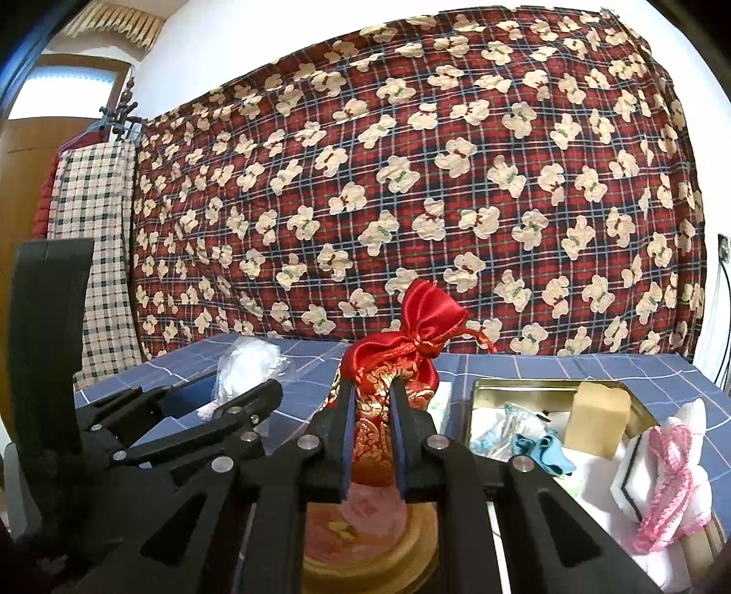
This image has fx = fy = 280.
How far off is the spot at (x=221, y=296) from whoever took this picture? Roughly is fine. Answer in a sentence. In camera coordinates, the spot at (x=221, y=296) has a depth of 69 centimeters.
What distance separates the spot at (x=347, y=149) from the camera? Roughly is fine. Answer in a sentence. The depth of the spot at (x=347, y=149) is 48 centimeters.
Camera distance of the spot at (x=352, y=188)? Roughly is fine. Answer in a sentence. The spot at (x=352, y=188) has a depth from the camera of 49 centimeters.
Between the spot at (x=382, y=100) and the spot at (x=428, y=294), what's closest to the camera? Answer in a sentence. For the spot at (x=382, y=100) versus the spot at (x=428, y=294), closer to the camera is the spot at (x=428, y=294).
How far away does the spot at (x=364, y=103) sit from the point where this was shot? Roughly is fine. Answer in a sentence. The estimated depth of the spot at (x=364, y=103) from the camera is 46 centimeters.
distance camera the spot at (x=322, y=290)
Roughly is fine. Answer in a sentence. The spot at (x=322, y=290) lies at roughly 56 centimeters from the camera.
